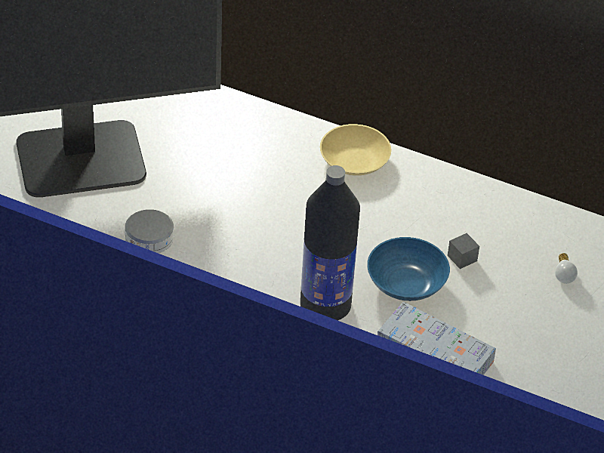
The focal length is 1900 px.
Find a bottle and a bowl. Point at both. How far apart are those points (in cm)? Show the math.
Bottle: at (330, 247), depth ≈ 308.1 cm
Bowl: at (355, 149), depth ≈ 351.1 cm
Gap across the image ≈ 18.5 cm
Depth gap = 351.1 − 308.1 = 43.0 cm
Total distance = √(gap across the image² + depth gap²) = √(18.5² + 43.0²) = 46.8 cm
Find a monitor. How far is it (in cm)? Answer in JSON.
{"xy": [96, 69], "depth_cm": 331.6}
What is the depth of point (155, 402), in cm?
291.7
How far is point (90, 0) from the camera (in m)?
3.204
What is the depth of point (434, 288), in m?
3.258
